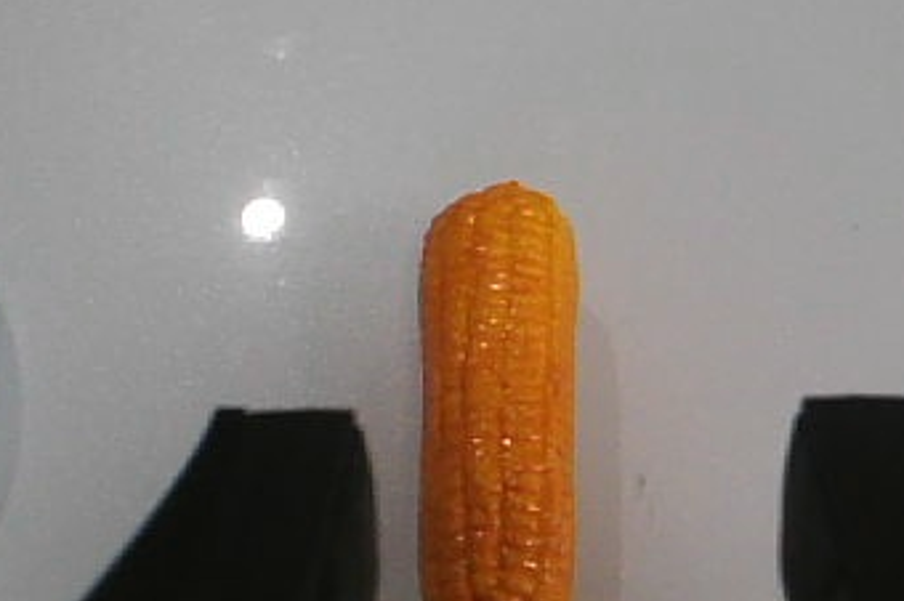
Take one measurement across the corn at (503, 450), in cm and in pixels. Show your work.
Physical size ≈ 3.6 cm
Endpoints: (424, 450), (572, 450)
Size in the image = 572 - 424 = 148 px
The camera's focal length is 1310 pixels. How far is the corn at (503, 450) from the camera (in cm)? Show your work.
Depth = focal length * physical size / size in the image = 1310 * 3.6 / 148 = 31.9 cm
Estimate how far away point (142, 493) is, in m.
0.360
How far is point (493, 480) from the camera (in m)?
0.307
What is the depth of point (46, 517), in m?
0.357
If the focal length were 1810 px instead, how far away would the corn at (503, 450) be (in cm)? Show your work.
Depth = focal length * physical size / size in the image = 1810 * 3.6 / 148 = 44.0 cm
